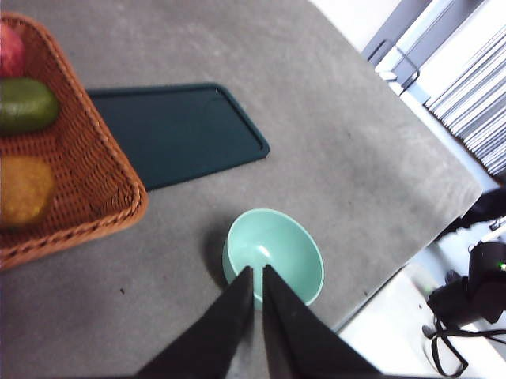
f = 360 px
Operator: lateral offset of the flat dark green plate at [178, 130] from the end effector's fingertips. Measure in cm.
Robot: left by 11.4 cm
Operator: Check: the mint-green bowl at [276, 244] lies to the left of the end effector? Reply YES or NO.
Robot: NO
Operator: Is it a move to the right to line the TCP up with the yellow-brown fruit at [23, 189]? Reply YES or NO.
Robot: NO
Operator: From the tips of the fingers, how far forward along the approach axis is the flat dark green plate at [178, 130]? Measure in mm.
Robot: 396 mm
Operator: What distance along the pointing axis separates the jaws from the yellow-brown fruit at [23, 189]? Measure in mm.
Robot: 178 mm
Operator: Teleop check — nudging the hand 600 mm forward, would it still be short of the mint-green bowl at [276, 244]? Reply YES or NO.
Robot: NO
